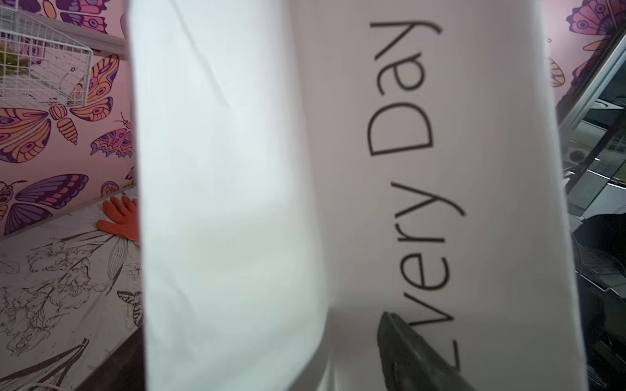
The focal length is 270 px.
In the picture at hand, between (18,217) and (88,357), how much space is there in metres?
0.358

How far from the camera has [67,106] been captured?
50.6 cm

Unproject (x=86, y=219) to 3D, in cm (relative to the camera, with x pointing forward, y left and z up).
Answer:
(60.0, 56.0, -5.7)

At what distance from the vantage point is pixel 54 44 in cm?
40.5

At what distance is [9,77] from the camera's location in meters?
0.382

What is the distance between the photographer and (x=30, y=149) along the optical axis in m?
0.469

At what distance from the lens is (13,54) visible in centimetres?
34.5

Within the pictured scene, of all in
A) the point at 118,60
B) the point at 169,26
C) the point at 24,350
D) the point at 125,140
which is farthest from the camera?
the point at 125,140

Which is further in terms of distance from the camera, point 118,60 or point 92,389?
point 118,60

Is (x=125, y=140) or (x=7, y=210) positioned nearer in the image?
(x=7, y=210)

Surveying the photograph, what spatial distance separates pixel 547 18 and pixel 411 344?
83.5 cm

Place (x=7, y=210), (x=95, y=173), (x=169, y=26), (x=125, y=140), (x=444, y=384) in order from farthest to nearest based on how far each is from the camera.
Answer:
(x=125, y=140) → (x=95, y=173) → (x=7, y=210) → (x=444, y=384) → (x=169, y=26)

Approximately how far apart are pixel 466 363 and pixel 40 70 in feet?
2.261

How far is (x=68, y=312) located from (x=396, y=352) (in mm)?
574

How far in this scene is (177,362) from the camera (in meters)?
0.069

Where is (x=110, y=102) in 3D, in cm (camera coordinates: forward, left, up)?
(60.9, 51.7, 22.1)

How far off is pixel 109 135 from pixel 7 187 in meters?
0.243

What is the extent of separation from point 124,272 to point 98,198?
0.301 metres

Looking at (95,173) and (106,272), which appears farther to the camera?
(95,173)

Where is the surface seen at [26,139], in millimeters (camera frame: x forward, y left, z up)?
(453, 565, 103)

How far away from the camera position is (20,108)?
1.380 feet

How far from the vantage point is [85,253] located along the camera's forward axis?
52.6 centimetres

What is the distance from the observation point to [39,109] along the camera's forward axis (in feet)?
1.492
